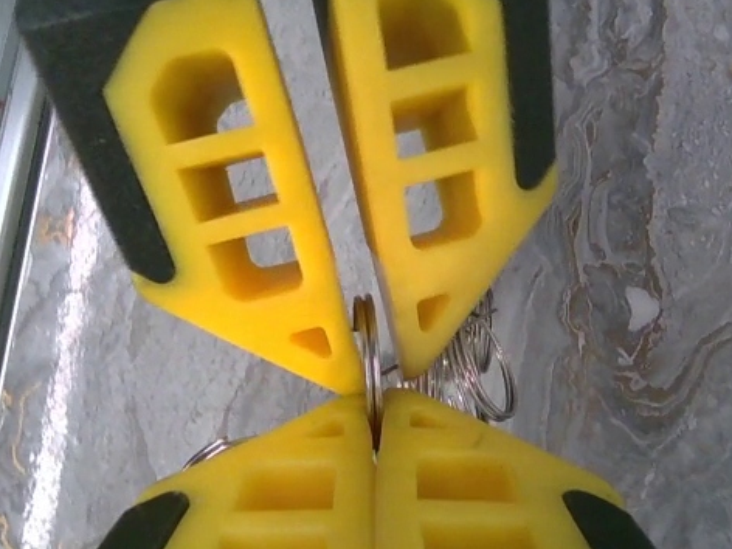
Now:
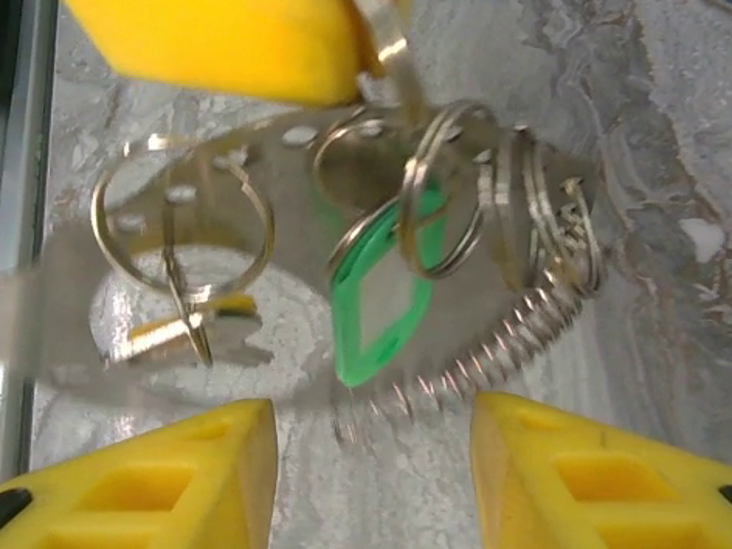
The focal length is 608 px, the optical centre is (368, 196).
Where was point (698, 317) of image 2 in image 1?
[610, 377]
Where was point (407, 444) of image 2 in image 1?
hidden
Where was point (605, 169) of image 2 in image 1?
[579, 221]
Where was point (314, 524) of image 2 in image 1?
hidden
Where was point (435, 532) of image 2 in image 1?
hidden
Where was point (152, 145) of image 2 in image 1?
hidden
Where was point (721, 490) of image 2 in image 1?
on the gripper
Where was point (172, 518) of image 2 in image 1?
on the gripper
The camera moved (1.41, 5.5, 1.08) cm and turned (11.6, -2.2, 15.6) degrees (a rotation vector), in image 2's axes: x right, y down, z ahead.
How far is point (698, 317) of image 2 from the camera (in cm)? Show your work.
Same point in image 1: (610, 377)
Lens distortion: small
Without the rotation = (610, 377) rotated by (-11.6, 2.2, -15.6) degrees = (718, 440)
Shift in y = 440 - 317 = 123 px
Pixels from centre = 440 - 196 = 244 px
Depth = (focal length * move down - pixels from centre * move ahead) / shift = (608 * 5.5 - 244 * 1.08) / 123 = (3344 - 263.52) / 123 = 3080.48 / 123 = 25.0 cm
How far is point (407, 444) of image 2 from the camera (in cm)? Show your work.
Same point in image 1: hidden, so can't triangulate
Estimated depth ≈ 22.8 cm
